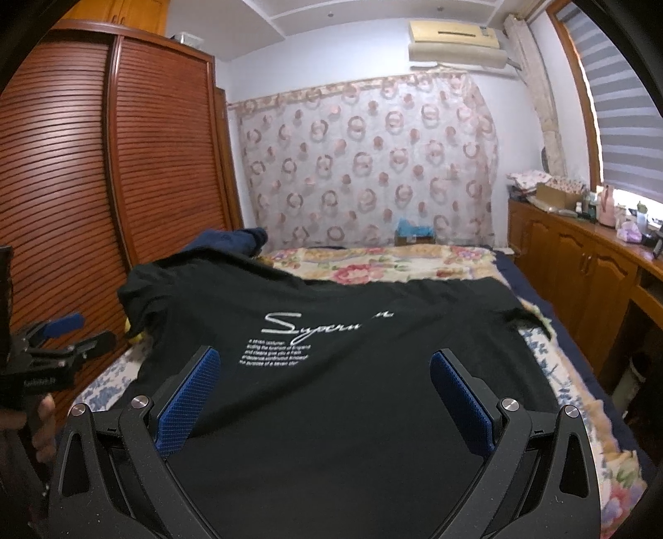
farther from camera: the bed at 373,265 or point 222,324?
The bed at 373,265.
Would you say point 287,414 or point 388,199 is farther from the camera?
Point 388,199.
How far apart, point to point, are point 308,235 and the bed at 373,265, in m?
About 1.16 m.
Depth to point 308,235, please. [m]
About 2.37 m.
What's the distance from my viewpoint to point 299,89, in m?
About 1.83 m.
